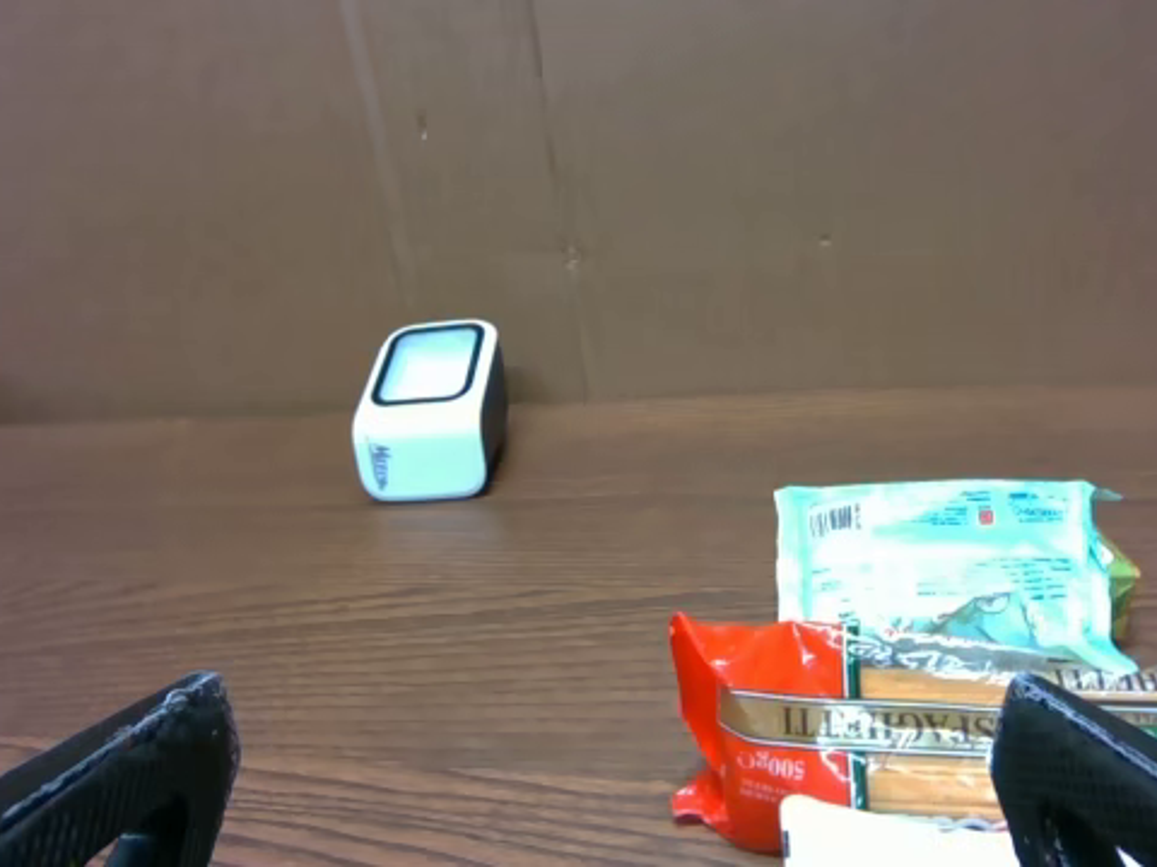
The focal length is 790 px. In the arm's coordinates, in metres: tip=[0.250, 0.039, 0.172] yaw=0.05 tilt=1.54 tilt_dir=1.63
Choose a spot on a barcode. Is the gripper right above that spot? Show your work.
Barcode: at (837, 518)
Going straight down, the gripper lands: below the picture
Offset right in the picture ≈ 0.079 m
Offset up in the picture ≈ 0.208 m
Picture right, in the arm's axes = (cos(yaw), sin(yaw)) = (cos(0.05), sin(0.05)) = (0.999, 0.050)
Picture up, in the arm's axes = (-sin(yaw), cos(yaw)) = (-0.050, 0.999)
Move = offset right * picture right + offset up * picture up = 0.079 * (0.999, 0.050) + 0.208 * (-0.050, 0.999) = (0.069, 0.212) m
Goal = tip + move = (0.250, 0.039) + (0.069, 0.212) = (0.319, 0.251) m
Distance to move = sqrt(0.069^2 + 0.212^2) = 0.223 m
Lined up (within 0.02 m)? 0.223 >= 0.02, so no
